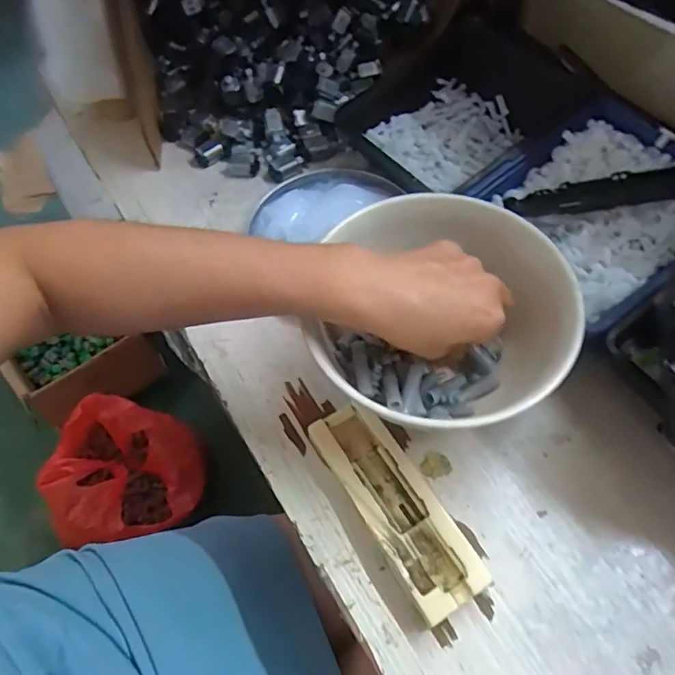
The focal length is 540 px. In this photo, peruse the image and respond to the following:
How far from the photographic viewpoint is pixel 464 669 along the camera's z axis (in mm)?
307

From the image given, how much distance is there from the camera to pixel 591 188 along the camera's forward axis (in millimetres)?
397

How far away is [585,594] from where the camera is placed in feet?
1.062

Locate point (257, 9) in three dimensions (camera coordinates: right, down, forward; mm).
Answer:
(-80, -330, 547)

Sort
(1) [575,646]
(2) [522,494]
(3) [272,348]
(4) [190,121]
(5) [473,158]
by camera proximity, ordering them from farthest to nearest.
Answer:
(4) [190,121] > (5) [473,158] > (3) [272,348] > (2) [522,494] > (1) [575,646]

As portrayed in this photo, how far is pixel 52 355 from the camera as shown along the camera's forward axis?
1.097m

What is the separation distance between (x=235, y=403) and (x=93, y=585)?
186mm

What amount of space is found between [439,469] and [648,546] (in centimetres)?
13.4

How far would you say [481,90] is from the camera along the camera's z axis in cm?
51.1

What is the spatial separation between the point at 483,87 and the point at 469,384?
0.304 meters

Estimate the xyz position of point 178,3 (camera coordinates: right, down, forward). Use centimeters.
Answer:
(-15.8, -33.2, 54.1)

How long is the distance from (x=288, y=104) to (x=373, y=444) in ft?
1.125

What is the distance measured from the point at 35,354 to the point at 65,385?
0.148m

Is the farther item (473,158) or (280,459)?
(473,158)

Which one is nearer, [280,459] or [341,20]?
[280,459]

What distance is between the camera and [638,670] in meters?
0.303

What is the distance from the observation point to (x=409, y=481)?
13.39 inches

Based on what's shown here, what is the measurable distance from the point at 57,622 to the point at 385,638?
0.766ft

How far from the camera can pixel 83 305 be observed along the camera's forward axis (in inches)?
11.60

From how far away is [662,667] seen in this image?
0.992 feet

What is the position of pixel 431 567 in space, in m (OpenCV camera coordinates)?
(0.056, 0.136, 0.322)

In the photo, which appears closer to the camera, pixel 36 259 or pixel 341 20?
pixel 36 259

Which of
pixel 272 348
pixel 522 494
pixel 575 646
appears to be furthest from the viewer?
pixel 272 348
